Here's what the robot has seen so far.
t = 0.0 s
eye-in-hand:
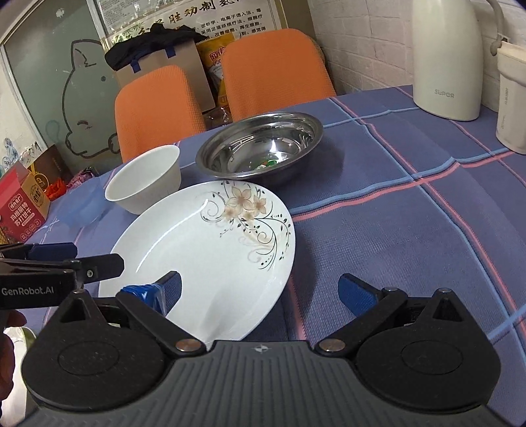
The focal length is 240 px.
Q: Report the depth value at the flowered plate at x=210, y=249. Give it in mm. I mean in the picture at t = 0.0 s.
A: Roughly 208 mm.
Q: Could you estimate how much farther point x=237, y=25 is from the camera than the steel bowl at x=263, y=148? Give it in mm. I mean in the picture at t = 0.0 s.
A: Roughly 650 mm.
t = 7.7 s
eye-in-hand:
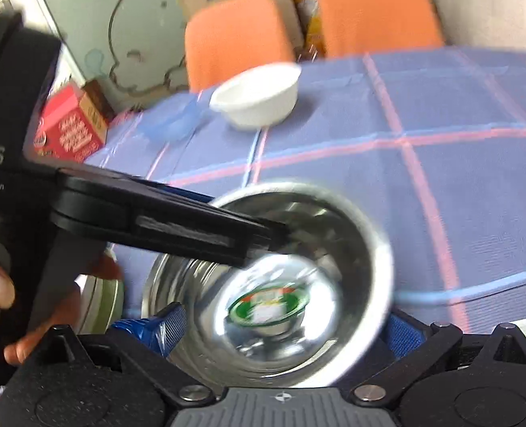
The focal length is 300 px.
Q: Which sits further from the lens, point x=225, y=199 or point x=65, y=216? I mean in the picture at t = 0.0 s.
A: Point x=65, y=216.
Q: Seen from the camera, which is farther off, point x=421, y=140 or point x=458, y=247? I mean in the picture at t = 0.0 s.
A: Point x=421, y=140.
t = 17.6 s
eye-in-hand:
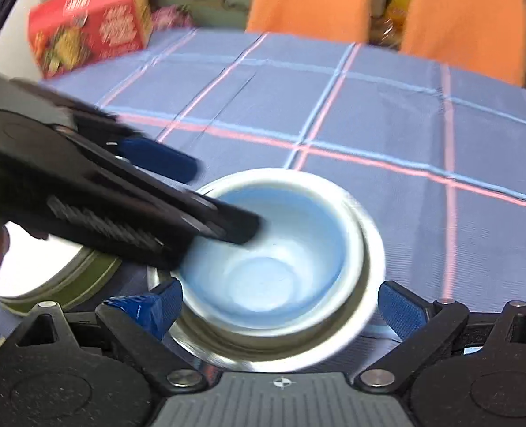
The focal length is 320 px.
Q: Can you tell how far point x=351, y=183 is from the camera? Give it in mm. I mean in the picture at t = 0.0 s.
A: Roughly 226 mm.
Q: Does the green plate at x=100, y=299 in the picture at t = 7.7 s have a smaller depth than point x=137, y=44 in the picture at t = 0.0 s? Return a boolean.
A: True
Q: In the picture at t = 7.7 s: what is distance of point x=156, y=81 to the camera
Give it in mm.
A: Roughly 1470 mm.
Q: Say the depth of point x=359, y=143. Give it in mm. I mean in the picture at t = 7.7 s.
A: Roughly 264 mm.
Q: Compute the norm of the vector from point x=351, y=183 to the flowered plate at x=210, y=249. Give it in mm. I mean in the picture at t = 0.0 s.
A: Roughly 145 mm.
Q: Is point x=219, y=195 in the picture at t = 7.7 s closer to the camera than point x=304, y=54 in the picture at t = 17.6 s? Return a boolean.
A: True
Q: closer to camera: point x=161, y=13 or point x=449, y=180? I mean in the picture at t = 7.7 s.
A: Point x=449, y=180.
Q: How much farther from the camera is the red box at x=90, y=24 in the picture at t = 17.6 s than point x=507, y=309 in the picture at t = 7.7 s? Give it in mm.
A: 316 mm.
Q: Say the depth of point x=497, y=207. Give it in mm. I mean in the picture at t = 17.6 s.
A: Roughly 243 mm.
